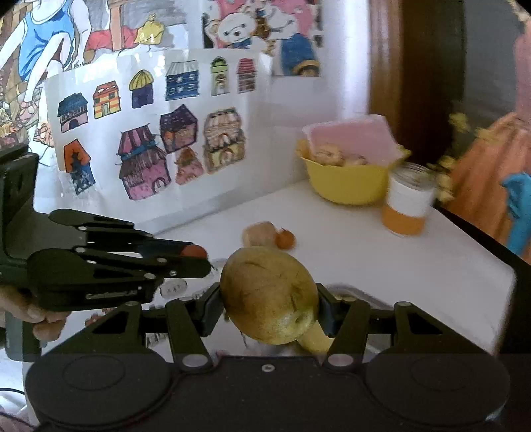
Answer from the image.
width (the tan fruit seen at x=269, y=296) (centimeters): 5
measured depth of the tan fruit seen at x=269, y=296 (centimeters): 10
